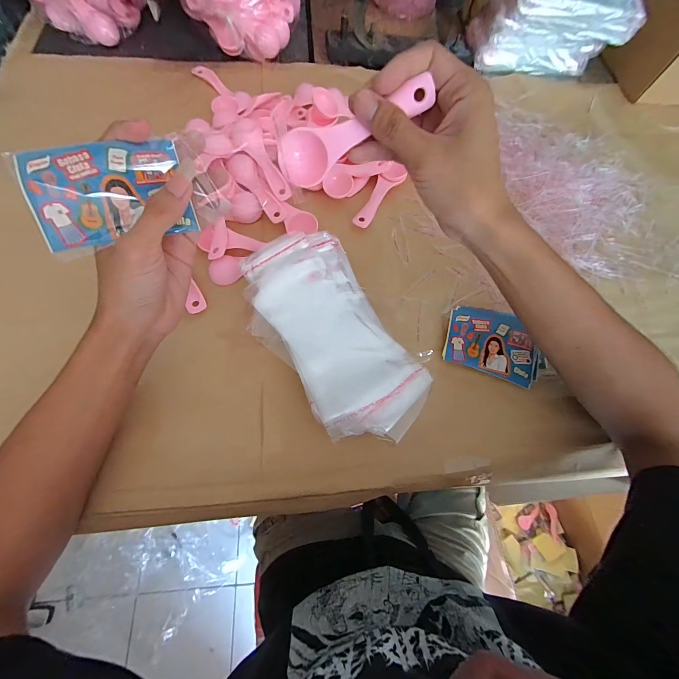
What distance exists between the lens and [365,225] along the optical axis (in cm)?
35.1

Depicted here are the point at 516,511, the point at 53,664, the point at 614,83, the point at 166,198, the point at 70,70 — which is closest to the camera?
the point at 166,198

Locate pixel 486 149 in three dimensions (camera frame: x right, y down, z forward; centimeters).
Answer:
(9.6, -12.4, 19.1)

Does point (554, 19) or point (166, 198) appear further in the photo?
point (554, 19)

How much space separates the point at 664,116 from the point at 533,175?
320 mm

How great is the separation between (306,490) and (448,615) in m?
0.214

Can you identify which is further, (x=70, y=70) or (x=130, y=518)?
(x=70, y=70)

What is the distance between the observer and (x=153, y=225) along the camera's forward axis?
18.9 centimetres

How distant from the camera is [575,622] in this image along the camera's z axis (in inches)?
10.10

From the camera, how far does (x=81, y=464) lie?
0.738 ft

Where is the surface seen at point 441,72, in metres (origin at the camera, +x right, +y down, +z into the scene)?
(0.064, -0.168, 0.184)

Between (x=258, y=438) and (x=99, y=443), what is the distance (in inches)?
4.86

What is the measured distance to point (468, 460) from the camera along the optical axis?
27.9 centimetres

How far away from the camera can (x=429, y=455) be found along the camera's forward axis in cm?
27.5

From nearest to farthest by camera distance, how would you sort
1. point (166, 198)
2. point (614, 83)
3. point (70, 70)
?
point (166, 198) < point (70, 70) < point (614, 83)

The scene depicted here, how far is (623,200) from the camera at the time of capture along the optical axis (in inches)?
15.40

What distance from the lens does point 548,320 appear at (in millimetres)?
238

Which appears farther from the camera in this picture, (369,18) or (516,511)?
(516,511)

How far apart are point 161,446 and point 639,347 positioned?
0.406m

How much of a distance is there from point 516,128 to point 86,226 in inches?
21.13

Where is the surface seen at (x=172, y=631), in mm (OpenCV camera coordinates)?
(-483, 843, 844)

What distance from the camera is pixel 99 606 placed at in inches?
34.61

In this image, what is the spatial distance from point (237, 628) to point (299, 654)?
3.057 ft
